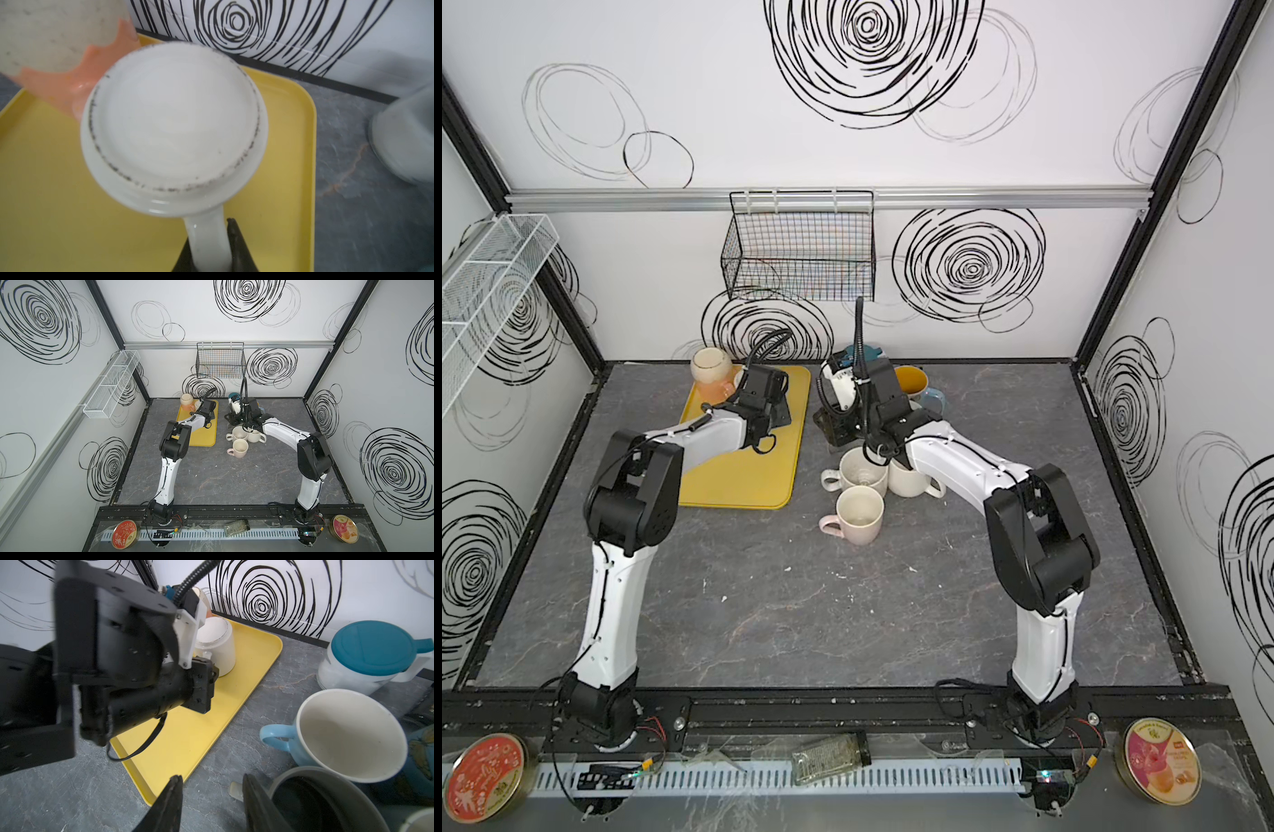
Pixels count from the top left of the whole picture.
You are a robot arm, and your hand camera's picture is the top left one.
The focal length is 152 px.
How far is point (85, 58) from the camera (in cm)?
8.8
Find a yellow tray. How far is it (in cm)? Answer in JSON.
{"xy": [47, 212], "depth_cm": 11.4}
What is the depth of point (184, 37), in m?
0.222
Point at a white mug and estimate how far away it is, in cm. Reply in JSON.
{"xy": [174, 117], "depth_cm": 6.2}
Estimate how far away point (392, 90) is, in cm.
22.2
